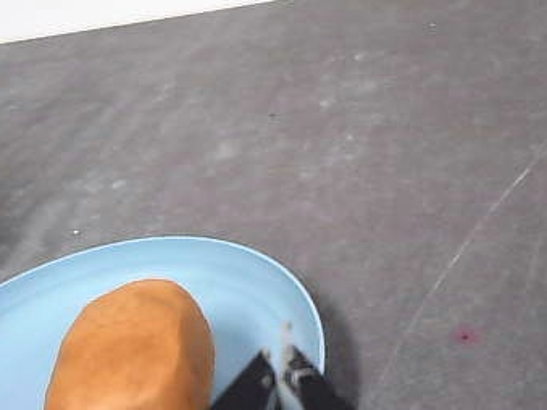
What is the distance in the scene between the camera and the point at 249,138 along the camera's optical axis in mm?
507

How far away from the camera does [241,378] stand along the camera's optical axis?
0.115 metres

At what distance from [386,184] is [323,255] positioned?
0.070 meters

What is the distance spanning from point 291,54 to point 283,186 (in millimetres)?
221

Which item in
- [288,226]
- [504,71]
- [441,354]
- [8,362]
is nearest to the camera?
[441,354]

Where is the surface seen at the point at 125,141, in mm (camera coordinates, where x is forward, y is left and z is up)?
(547, 111, 48)

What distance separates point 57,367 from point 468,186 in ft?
0.783

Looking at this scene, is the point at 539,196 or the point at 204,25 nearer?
the point at 539,196

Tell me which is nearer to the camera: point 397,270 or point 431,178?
point 397,270

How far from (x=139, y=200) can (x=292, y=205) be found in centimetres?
10.6

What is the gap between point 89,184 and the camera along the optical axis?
1.633 ft

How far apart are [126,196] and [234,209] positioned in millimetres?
84

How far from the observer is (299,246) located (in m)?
0.382

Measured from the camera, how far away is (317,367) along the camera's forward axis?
0.900 feet

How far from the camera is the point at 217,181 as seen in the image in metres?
0.463

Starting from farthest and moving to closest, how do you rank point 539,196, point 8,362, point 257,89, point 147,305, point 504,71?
point 257,89 > point 504,71 > point 539,196 > point 8,362 > point 147,305

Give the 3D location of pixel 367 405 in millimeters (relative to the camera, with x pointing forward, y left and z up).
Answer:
(280, -36, -78)

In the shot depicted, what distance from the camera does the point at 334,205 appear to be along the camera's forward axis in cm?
40.9

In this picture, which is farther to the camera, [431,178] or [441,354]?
[431,178]

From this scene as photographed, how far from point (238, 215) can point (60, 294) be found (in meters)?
0.111

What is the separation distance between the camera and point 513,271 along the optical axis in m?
0.327

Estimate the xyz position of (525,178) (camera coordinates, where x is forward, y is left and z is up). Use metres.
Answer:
(0.388, -0.134, 0.014)

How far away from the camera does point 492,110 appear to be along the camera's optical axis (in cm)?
46.1
